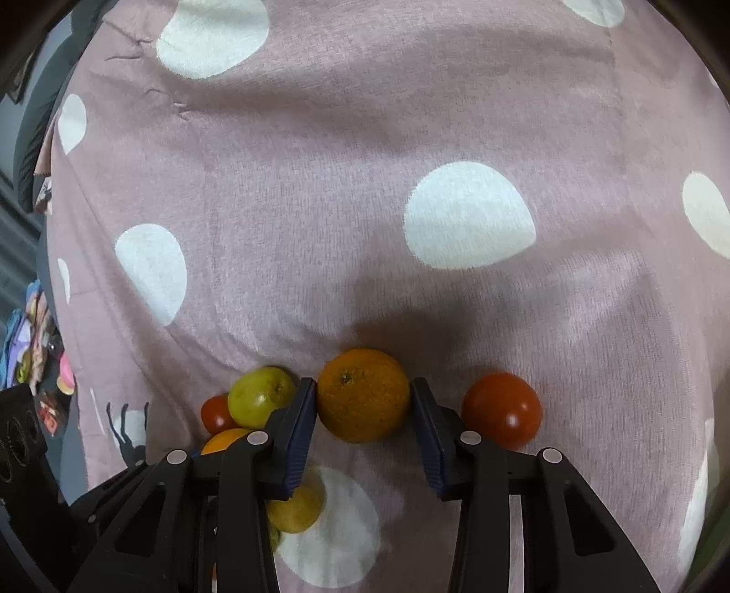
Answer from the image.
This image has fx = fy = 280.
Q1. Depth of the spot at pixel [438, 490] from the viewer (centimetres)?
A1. 6.6 centimetres

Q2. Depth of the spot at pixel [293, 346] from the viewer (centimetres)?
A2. 14.3 centimetres

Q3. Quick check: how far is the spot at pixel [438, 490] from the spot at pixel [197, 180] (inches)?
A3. 8.6 inches

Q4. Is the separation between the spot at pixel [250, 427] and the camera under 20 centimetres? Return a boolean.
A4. true

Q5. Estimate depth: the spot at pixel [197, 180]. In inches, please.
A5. 6.2 inches

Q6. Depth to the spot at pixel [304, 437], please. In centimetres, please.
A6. 9.0 centimetres

